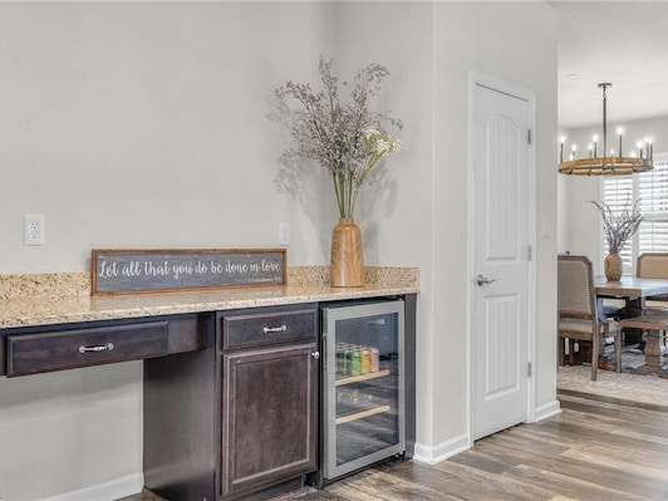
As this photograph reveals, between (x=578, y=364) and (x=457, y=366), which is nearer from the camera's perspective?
(x=457, y=366)

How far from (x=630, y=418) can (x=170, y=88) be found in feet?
10.7

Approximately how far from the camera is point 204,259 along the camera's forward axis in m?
2.80

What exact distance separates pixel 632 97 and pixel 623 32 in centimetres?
215

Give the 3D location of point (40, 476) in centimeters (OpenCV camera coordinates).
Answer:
(-112, 87, 239)

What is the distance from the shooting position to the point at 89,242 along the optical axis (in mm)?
2512

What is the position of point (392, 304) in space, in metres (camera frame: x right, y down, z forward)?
(0.28, 0.26, 2.94)

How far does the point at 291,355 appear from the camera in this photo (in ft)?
8.34

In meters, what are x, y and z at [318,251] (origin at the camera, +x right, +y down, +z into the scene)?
(-0.09, 0.01, 3.38)

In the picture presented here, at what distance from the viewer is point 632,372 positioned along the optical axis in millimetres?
5014

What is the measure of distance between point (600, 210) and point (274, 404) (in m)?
6.08

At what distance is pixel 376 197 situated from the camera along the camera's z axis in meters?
3.28

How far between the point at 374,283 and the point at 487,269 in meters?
0.64

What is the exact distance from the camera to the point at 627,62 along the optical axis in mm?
4950

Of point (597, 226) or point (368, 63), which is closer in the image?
point (368, 63)

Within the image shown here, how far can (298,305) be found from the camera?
257 centimetres

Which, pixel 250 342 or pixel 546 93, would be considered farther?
pixel 546 93

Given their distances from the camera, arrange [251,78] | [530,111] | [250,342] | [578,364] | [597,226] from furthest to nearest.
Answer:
1. [597,226]
2. [578,364]
3. [530,111]
4. [251,78]
5. [250,342]

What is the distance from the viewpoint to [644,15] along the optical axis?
12.9 ft

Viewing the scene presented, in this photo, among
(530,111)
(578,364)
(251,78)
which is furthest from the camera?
(578,364)

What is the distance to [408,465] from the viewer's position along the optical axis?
2956 millimetres

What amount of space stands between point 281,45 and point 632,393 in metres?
3.40

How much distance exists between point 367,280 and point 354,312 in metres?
0.55
